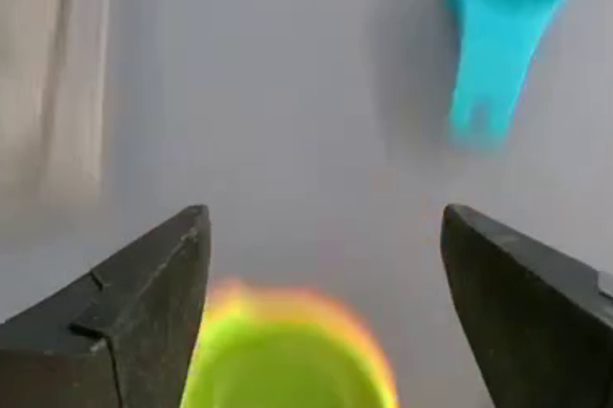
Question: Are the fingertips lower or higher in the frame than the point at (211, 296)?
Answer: Higher

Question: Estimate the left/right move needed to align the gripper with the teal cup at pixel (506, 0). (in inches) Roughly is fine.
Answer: Right by 4 in

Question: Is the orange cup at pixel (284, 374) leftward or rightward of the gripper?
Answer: Left

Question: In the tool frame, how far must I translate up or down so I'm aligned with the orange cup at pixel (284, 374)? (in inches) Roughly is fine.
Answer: Down by 4 in

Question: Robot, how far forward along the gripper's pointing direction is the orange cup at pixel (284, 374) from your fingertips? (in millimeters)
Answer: About 70 mm

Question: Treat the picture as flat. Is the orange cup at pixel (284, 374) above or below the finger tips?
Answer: Below

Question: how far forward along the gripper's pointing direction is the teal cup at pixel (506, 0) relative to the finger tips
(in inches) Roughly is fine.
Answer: About 8 in

